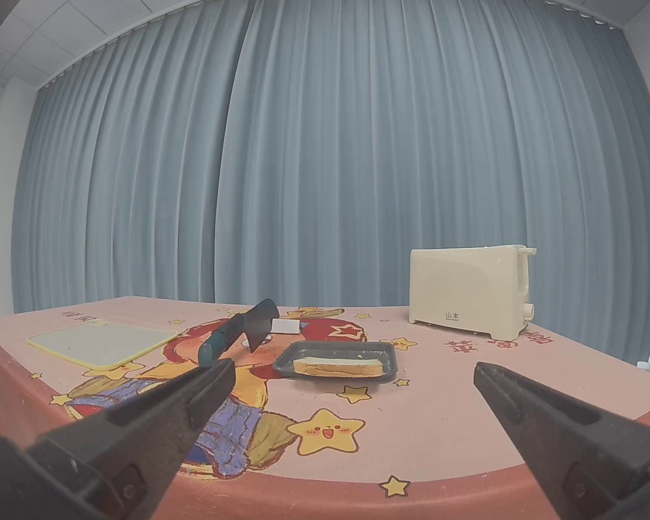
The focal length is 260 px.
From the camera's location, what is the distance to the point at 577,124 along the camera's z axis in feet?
3.032

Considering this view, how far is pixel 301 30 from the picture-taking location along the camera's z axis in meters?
1.193

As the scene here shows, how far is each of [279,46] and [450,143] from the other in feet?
3.755

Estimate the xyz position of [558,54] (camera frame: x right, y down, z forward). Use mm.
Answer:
(1462, -1310, 894)

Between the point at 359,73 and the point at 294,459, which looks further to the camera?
the point at 359,73

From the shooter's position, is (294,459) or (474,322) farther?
(474,322)

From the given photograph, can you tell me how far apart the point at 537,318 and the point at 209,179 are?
1876 mm

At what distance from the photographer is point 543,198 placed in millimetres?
1013

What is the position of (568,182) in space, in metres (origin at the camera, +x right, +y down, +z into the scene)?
(1.319, -0.405, 0.974)

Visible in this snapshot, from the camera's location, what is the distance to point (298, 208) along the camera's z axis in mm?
1207

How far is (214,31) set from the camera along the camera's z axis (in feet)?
4.199

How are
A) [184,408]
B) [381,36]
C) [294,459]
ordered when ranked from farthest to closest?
1. [381,36]
2. [294,459]
3. [184,408]

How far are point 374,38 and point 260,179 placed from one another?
103.2 centimetres

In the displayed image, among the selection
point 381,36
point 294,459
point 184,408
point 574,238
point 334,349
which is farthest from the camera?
point 381,36

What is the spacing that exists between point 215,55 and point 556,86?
215.1cm

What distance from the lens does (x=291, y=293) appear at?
1241 millimetres

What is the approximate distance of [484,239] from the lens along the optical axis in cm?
109.0

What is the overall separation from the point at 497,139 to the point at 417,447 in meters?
1.432

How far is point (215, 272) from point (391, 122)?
116.1cm

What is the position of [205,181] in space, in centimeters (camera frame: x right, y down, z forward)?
(-64.3, -40.1, 126.6)

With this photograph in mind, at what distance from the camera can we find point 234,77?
1267mm

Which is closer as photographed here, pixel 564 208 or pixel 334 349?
pixel 334 349

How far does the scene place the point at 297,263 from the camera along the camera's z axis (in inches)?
47.79
